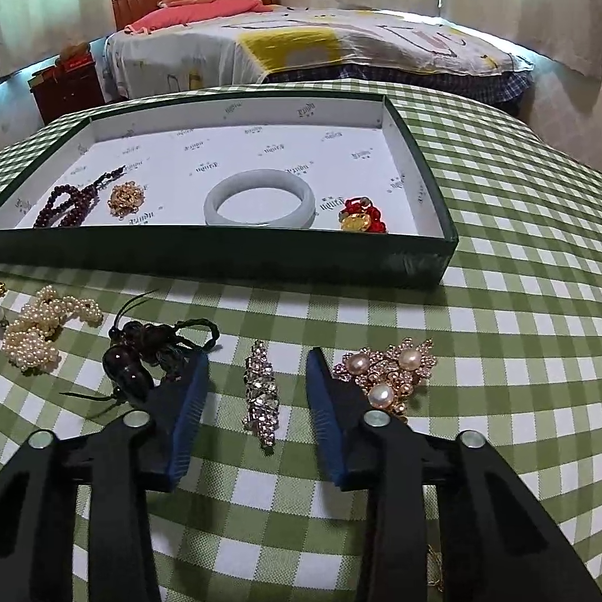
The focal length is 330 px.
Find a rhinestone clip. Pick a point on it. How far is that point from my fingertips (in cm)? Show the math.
Where the fingertips would meet: at (261, 366), depth ≈ 12.9 cm
Rhinestone clip: at (262, 394), depth ≈ 12.0 cm
Ahead = object depth - fingertip depth = 12.0 - 12.9 = -0.9 cm
Right of the fingertips ≈ 0.0 cm
Down from the fingertips ≈ 0.9 cm
Straight-line distance = √(ahead² + right² + down²) = √((-0.9)² + 0.0² + 0.9²) = 1.3 cm
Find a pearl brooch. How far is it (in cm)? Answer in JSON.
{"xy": [388, 372], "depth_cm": 11.2}
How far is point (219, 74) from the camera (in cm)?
55.5
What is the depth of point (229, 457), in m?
0.110
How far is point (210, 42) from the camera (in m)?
0.538
